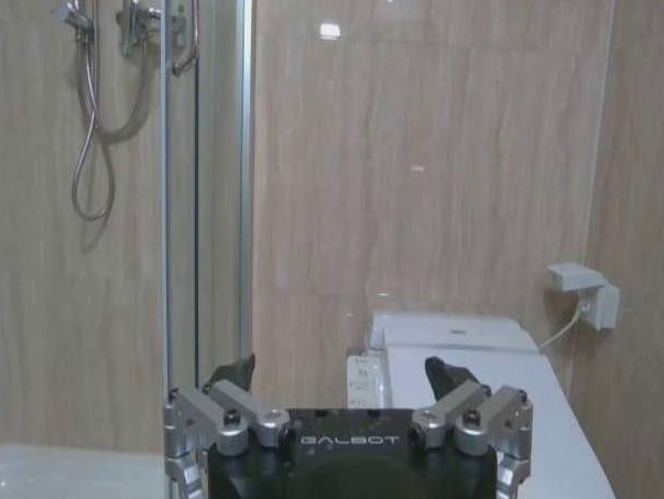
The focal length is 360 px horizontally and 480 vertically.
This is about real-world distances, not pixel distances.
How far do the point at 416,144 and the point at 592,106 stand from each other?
1.807ft

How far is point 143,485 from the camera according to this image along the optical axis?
1068 millimetres

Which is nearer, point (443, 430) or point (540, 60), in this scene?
point (443, 430)

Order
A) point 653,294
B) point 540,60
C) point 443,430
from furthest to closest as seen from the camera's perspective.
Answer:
point 540,60, point 653,294, point 443,430

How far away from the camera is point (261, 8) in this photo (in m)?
1.075

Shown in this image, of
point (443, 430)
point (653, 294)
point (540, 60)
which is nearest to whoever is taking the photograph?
point (443, 430)

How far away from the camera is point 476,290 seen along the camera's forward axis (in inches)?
46.09

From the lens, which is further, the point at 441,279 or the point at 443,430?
the point at 441,279

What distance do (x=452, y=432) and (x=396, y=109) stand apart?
3.463ft

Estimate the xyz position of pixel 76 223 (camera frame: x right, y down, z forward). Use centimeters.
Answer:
(-83.4, -6.5, 113.8)

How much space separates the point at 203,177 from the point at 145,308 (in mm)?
535

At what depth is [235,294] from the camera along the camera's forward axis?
1.102 meters

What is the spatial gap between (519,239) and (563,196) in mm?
169

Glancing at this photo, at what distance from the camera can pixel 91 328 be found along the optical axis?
1.158m

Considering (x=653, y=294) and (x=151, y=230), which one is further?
(x=151, y=230)

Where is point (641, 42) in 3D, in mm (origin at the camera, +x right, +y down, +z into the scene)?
(840, -422, 979)

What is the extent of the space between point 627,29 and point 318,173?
3.087 feet

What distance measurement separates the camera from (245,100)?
1.079 metres

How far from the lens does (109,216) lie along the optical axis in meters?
1.139

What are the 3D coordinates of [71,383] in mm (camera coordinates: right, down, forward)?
(-876, 338, 1164)

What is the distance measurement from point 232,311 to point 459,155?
2.619ft

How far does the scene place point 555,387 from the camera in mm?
796

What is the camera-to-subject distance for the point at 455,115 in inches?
43.95
